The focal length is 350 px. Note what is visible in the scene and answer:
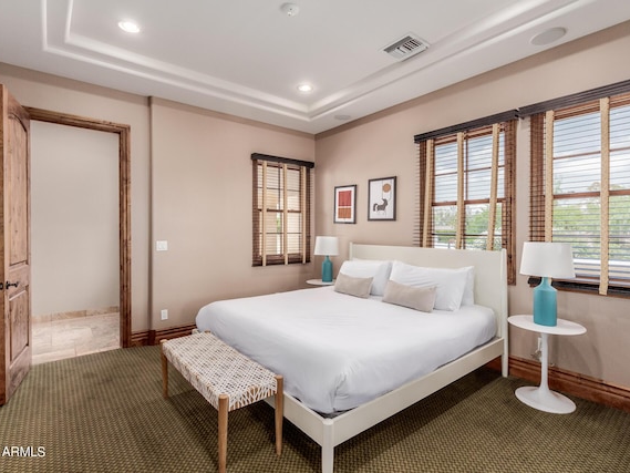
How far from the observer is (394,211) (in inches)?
163

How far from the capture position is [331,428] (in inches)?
69.8

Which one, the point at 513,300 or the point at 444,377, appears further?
the point at 513,300

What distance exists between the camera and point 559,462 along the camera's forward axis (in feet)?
6.35

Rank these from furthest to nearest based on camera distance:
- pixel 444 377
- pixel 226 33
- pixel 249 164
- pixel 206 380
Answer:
1. pixel 249 164
2. pixel 226 33
3. pixel 444 377
4. pixel 206 380

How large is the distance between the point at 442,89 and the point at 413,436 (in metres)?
3.22

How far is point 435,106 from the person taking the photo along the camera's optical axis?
3.68 metres

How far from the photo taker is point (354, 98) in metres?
3.95

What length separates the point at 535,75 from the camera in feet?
9.59

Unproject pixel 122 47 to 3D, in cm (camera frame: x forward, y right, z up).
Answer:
(309, -168, 166)

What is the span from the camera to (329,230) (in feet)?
16.7

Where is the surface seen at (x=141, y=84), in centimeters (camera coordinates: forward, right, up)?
(354, -174, 152)

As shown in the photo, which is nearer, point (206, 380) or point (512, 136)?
point (206, 380)

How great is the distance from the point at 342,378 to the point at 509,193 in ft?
7.57

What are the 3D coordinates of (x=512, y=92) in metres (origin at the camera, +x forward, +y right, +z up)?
(3.07, 1.76, 1.28)

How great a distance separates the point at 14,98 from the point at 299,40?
2399 mm

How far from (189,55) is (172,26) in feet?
1.56

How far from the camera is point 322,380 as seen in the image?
187 cm

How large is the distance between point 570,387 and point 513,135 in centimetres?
212

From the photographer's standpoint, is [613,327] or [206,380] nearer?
[206,380]

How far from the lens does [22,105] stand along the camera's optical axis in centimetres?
324

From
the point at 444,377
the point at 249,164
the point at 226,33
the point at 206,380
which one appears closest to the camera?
the point at 206,380

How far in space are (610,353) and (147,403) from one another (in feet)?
11.3
